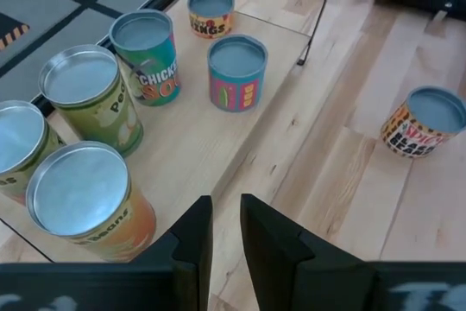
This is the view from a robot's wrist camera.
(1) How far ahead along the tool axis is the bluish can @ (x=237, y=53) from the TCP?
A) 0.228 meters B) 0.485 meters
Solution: A)
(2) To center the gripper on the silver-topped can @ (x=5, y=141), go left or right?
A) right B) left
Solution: B)
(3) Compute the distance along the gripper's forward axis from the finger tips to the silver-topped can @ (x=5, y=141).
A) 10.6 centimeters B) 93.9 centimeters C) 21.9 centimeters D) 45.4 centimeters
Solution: A)
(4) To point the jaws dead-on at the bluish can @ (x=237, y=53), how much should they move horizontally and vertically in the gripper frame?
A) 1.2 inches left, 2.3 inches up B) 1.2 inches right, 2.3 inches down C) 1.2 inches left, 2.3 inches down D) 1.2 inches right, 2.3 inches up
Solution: D)
